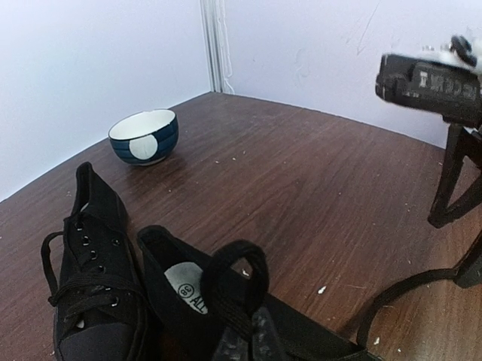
Q: With pixel x increasing to the right, is the image centre's x minus the bowl at <144, 137>'s x-coordinate positive or negative?
A: Positive.
Q: If this picture were projected onto a screen, which side would the bowl at <144, 137> be on for the audience in front: left or right?
A: Left.
Q: Do you disagree or agree: the gripper isn't to the right of the shoe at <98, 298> in the wrist camera image.
A: Disagree.
Q: If the image were rotated by four quarter turns, would the shoe sit on the right or left?
A: Left.
